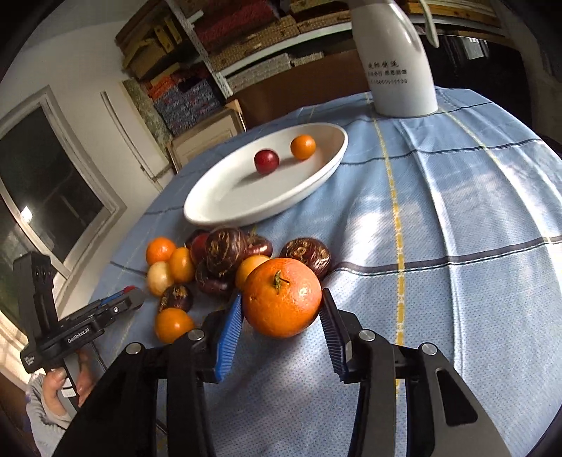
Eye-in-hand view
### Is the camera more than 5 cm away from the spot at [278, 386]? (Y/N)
Y

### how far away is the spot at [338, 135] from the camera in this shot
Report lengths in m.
Depth: 0.271 m.

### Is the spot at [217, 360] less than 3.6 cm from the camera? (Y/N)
N

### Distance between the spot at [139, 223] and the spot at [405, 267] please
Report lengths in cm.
59.5 cm

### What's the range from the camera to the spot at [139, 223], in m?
Around 0.490 m.

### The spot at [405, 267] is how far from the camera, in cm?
It's roughly 14.0 cm from the lens.

